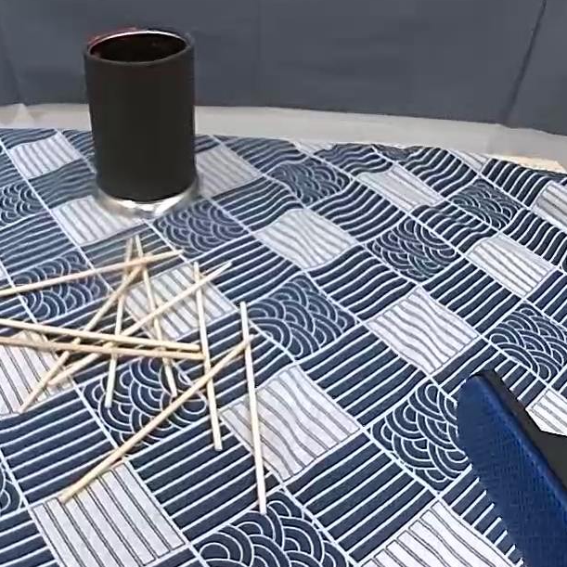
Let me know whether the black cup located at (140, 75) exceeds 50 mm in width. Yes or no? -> yes
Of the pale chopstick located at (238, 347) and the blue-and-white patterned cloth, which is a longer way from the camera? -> the blue-and-white patterned cloth
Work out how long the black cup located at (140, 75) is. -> 181 mm
